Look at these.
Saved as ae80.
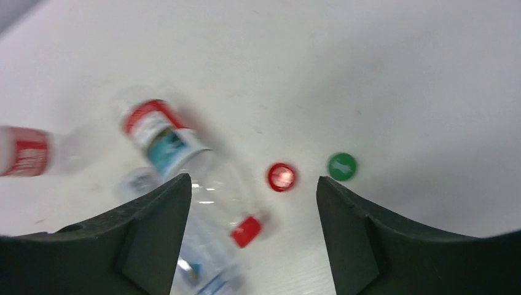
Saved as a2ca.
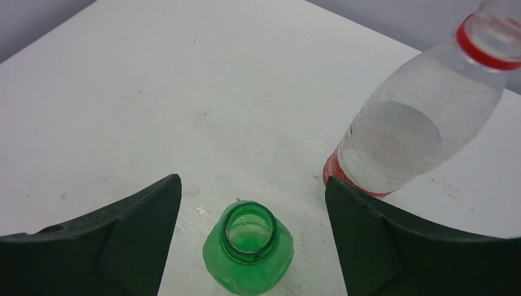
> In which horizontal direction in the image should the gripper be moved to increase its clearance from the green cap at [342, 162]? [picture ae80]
left
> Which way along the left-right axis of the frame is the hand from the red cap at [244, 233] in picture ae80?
right
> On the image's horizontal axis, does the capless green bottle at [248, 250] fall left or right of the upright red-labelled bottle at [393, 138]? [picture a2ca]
left
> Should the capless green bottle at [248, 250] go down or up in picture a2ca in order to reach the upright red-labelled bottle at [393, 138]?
up
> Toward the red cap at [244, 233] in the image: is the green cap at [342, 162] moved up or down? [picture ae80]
down
